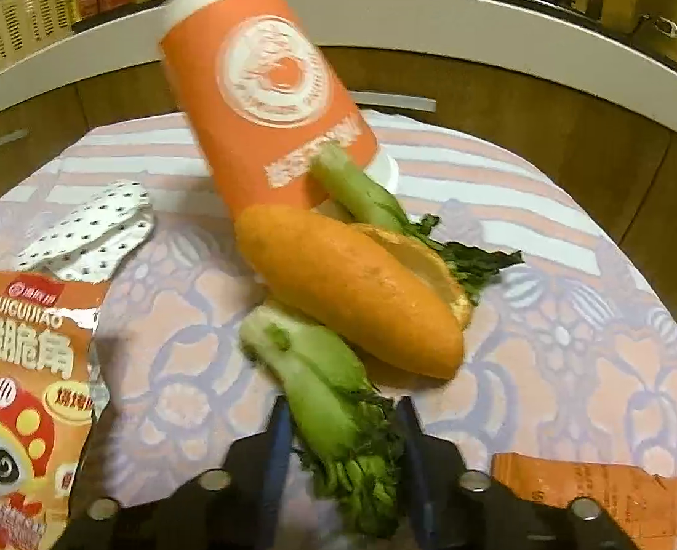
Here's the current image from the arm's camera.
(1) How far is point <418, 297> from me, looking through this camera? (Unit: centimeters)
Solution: 11.0 centimeters.
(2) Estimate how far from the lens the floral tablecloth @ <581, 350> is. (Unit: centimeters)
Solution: 13.7 centimeters.
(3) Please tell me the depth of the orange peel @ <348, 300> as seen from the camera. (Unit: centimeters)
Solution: 10.9 centimeters.
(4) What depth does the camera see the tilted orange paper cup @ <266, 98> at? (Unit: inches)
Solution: 4.7 inches.
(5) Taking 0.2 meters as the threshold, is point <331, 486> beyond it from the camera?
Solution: No.
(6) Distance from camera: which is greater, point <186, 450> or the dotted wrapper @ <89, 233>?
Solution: The dotted wrapper @ <89, 233>.
